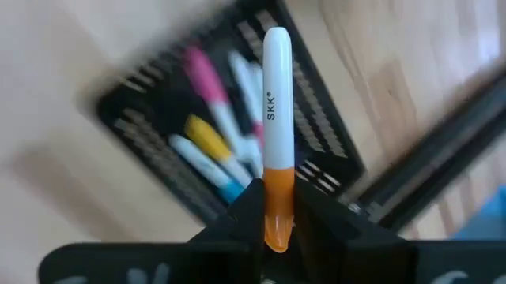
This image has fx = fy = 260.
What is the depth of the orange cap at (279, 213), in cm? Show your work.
True size ≈ 3.1 cm
Edges: (279, 170), (279, 252)
Size in the image = 252 - 170 = 82 px
Distance from the camera = focal length · true size / size in the image = 260 · 3.1 / 82 = 9.8 cm
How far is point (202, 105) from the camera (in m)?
0.18
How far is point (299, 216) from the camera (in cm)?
9.2
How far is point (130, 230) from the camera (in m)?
0.19
